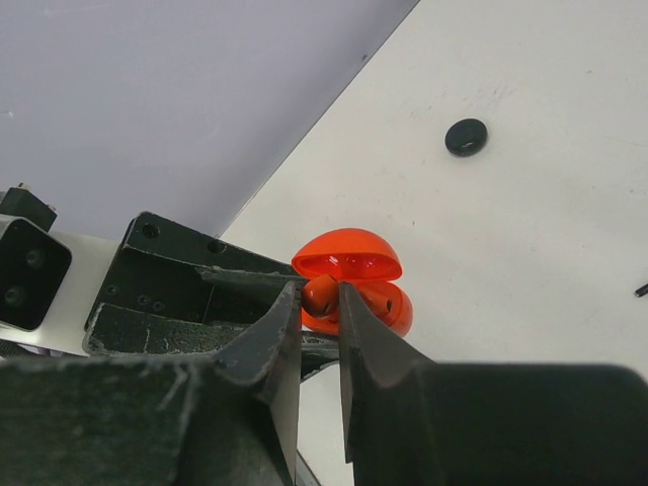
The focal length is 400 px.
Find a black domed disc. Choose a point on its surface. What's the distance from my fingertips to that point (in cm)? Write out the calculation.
Where the fingertips would meet: pixel (321, 292), depth ≈ 14.9 cm
Black domed disc: pixel (467, 136), depth ≈ 46.4 cm
Ahead = object depth - fingertip depth = 46.4 - 14.9 = 31.5 cm
Right of the fingertips ≈ 16.9 cm
Down from the fingertips ≈ -14.7 cm
Total distance = sqrt(ahead^2 + right^2 + down^2) = sqrt(31.5^2 + 16.9^2 + (-14.7)^2) = 38.7 cm
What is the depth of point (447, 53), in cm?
58.1
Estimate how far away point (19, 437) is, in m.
0.030
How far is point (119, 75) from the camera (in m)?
0.553
